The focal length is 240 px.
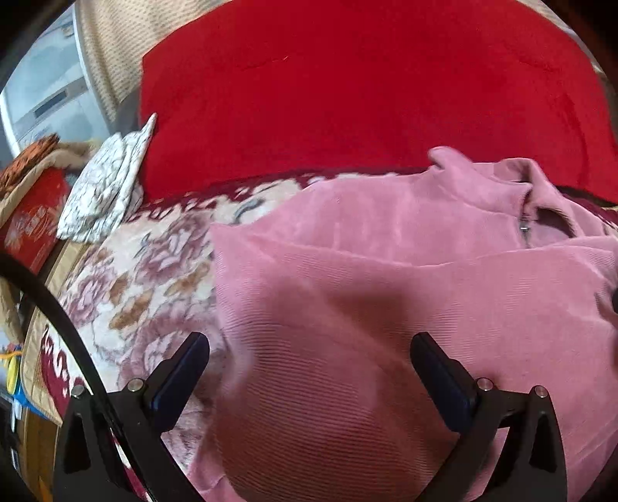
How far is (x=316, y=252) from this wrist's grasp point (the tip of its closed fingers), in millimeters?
50

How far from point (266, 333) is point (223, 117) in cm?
43.2

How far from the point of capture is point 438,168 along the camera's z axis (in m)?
0.21

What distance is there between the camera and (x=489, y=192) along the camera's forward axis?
17.7cm

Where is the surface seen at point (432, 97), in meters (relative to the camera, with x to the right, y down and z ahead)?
(0.199, -0.268, 0.268)

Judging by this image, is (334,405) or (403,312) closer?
(334,405)

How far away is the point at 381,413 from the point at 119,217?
571mm

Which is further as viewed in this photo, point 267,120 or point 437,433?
point 267,120

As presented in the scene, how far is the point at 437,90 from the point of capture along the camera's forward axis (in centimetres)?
26.1

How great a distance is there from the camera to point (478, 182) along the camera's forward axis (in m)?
0.19

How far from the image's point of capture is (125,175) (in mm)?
398

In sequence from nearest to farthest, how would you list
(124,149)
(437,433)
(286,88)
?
(437,433) < (286,88) < (124,149)

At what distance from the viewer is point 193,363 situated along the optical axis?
8.7cm

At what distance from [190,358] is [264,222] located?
0.14m

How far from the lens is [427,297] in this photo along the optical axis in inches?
5.14

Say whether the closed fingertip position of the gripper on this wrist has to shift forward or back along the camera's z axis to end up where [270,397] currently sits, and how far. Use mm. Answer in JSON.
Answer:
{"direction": "back", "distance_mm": 42}

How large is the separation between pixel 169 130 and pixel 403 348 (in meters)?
0.59

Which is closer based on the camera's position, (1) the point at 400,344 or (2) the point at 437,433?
(2) the point at 437,433

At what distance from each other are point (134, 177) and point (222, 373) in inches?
20.45

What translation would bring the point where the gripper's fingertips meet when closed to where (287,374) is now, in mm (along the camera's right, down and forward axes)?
(-8, 12, -36)

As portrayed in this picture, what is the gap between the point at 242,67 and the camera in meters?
0.33

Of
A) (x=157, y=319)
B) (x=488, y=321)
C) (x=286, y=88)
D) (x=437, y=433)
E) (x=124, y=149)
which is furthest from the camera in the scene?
(x=124, y=149)

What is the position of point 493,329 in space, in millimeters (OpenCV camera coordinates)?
(113, 39, 109)

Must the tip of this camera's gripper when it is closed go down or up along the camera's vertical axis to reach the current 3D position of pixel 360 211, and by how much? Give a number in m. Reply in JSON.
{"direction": "up", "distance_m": 0.081}

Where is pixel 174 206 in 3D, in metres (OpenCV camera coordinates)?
(-0.242, -0.107, 0.370)

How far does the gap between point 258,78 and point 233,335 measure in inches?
17.53

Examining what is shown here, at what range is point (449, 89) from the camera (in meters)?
0.25
